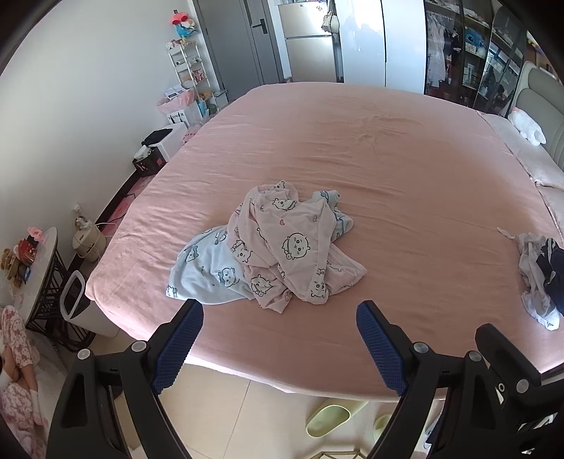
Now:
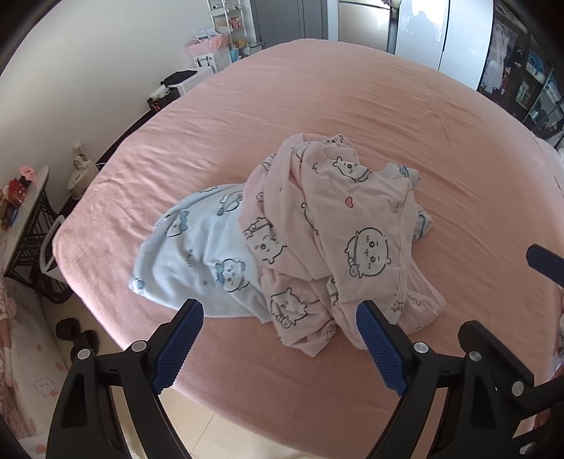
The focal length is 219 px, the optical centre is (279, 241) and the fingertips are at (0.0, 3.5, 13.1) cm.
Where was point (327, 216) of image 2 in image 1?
[270, 232]
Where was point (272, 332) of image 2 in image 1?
[256, 303]
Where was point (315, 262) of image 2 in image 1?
[269, 257]
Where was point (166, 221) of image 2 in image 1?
[185, 253]
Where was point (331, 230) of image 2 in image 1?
[273, 239]
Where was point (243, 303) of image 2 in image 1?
[237, 291]
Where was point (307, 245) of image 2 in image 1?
[263, 249]
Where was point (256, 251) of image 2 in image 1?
[238, 258]
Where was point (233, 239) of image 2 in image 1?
[226, 256]
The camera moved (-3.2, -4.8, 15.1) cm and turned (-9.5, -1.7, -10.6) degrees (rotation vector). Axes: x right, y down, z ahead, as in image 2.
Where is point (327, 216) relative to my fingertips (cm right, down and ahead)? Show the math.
Match in image 1: (270, 232)
Lens distortion: small
Without the rotation = (270, 232) rotated by (9.5, 1.7, 10.6) degrees = (282, 194)
Disparity in x = 282 − 327 = -45 px
Pixels from centre = 282 − 279 = 3 px
Depth = (focal length × move right − pixels from centre × move ahead) / disparity = (219 × (-3.2) − 3 × 15.1) / (-45) = (-700.8 − 45.3) / (-45) = -746.1 / (-45) = 16.6 cm
Right of the camera = (x − centre x) × depth / focal length = (327 − 279) × 16.6 / 219 = 3.6 cm
Down from the camera = (y − centre y) × depth / focal length = (216 − 241) × 16.6 / 219 = -1.9 cm
Offset = (right, down, depth) − fingertips = (3.6, -1.9, 16.6) − (0.0, 3.5, 13.1) = (3.6, -5.4, 3.5) cm
Would the fingertips close on that exact spot? no
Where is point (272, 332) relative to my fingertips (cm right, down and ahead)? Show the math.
Match in image 1: (256, 303)
Lens distortion: small
Without the rotation = (256, 303) rotated by (9.5, 1.7, 10.6) degrees = (256, 261)
Disparity in y = 261 − 332 = -71 px
Pixels from centre = 261 − 241 = 20 px
Depth = (focal length × move down − pixels from centre × move ahead) / disparity = (219 × (-4.8) − 20 × 15.1) / (-71) = (-1051.2 − 302) / (-71) = -1353.2 / (-71) = 19.1 cm
Right of the camera ≈ -0.6 cm
Down from the camera ≈ 8.3 cm
Offset = (right, down, depth) − fingertips = (-0.6, 8.3, 19.1) − (0.0, 3.5, 13.1) = (-0.6, 4.8, 6.0) cm
Would the fingertips close on that exact spot? no
